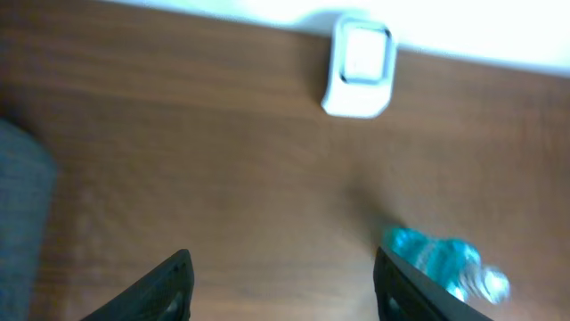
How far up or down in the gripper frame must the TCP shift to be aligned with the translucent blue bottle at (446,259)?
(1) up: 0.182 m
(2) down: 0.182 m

2

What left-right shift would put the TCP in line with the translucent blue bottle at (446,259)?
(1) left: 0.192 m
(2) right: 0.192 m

2

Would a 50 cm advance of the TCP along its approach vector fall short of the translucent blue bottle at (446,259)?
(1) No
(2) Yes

1

